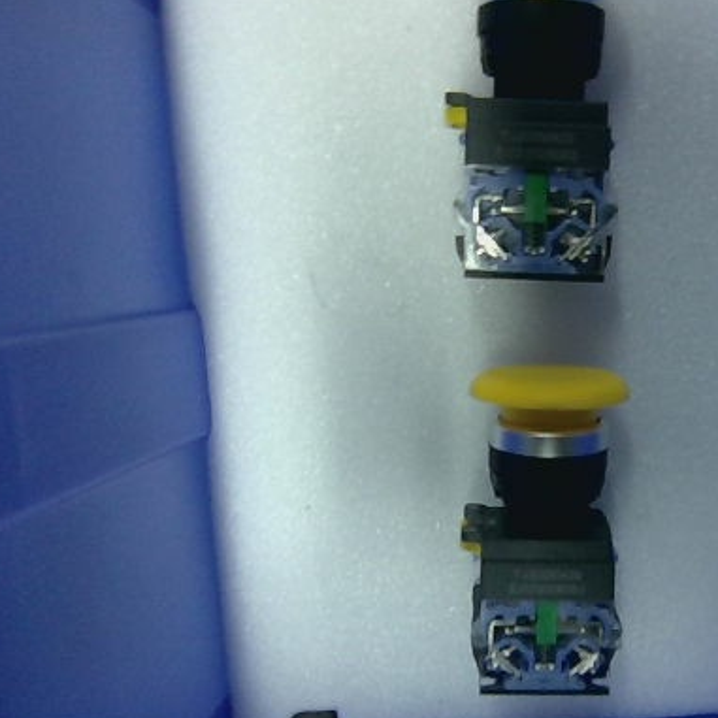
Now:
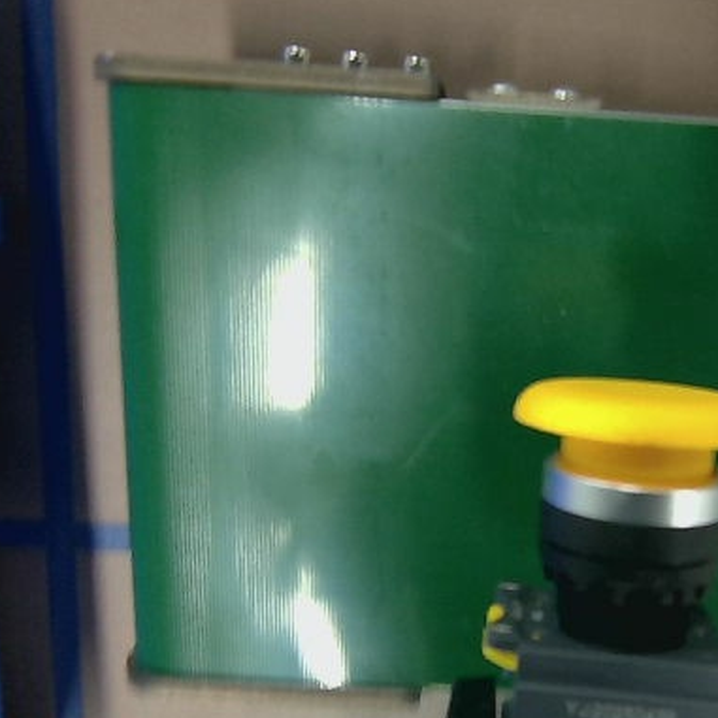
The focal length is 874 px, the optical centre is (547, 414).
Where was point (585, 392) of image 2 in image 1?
moved
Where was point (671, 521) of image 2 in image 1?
moved
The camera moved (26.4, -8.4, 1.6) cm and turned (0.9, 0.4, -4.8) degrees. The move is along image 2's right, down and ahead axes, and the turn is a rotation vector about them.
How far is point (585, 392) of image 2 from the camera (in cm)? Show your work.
In image 1: it moved, so can't triangulate
Depth by eye ≈ 14.1 cm
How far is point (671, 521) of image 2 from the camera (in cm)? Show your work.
In image 1: it moved, so can't triangulate
Depth by eye ≈ 13.5 cm
